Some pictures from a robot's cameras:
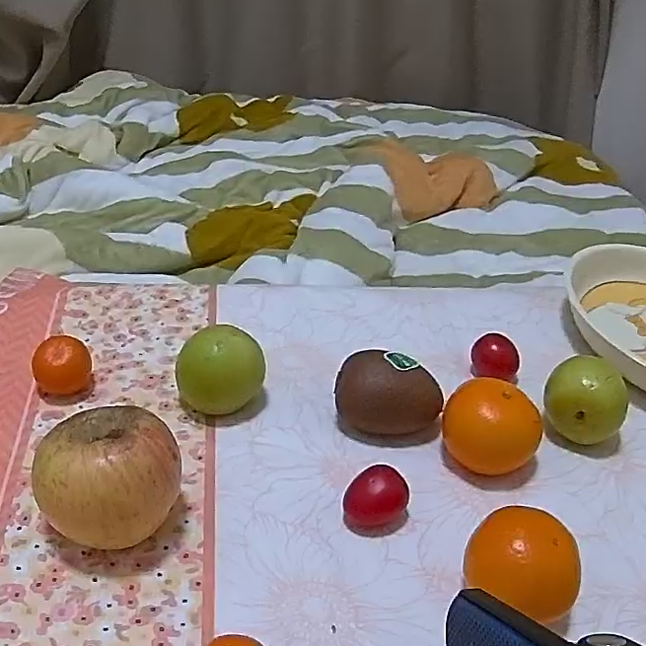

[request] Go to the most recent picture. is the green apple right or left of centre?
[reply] right
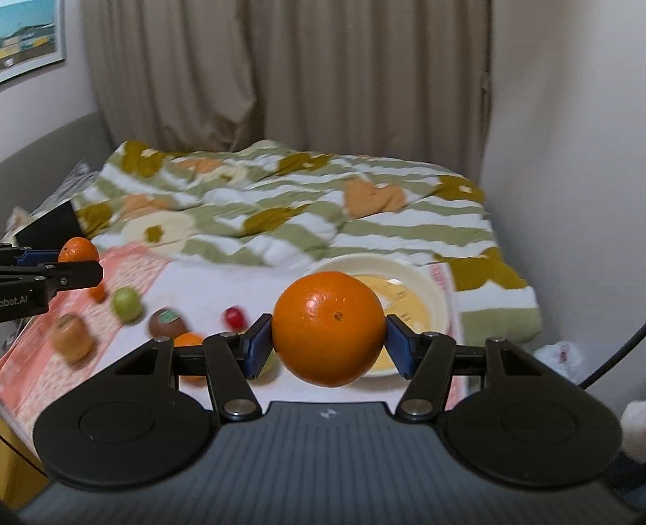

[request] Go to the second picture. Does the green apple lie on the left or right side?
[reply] left
